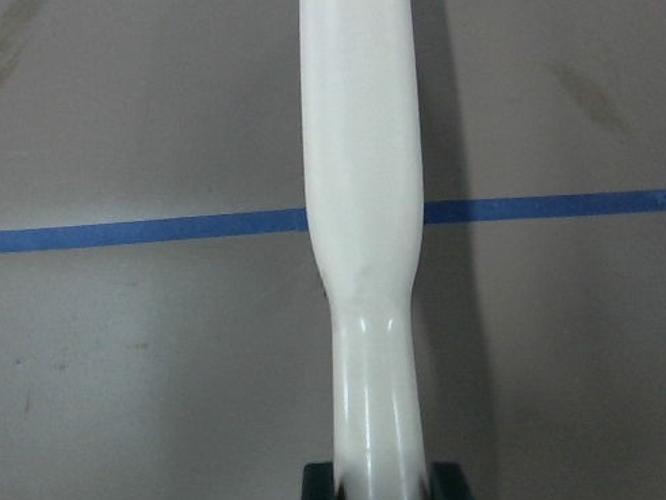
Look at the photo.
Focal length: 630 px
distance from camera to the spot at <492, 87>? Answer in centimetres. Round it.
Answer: 29 cm
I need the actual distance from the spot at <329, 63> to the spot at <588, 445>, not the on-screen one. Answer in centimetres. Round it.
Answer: 20 cm
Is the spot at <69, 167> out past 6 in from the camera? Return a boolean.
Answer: True
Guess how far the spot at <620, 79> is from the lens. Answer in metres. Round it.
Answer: 0.29 m
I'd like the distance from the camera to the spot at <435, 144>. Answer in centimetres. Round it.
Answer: 29 cm
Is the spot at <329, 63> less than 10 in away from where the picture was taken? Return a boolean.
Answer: True
